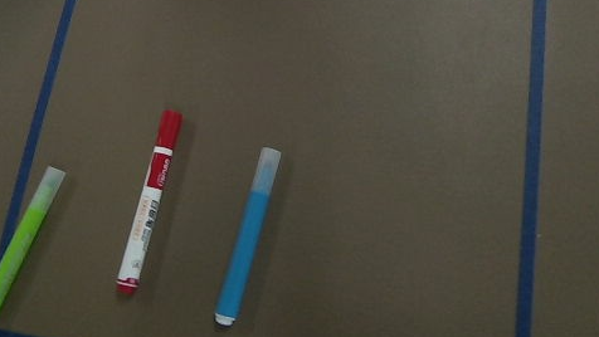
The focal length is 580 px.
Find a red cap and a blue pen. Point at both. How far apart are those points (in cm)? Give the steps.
Red cap: at (170, 120), depth ≈ 47.0 cm
Blue pen: at (229, 303), depth ≈ 42.0 cm
Offset in the image plane ≈ 14.0 cm
Depth offset = 47.0 − 42.0 = 5.0 cm
Straight-line distance = √(offset in the image plane² + depth offset²) = √(14.0² + 5.0²) = 14.9 cm
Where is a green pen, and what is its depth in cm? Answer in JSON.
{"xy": [3, 278], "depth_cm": 45.1}
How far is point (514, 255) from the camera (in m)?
0.411
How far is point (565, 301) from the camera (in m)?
0.397
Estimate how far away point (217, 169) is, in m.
0.463
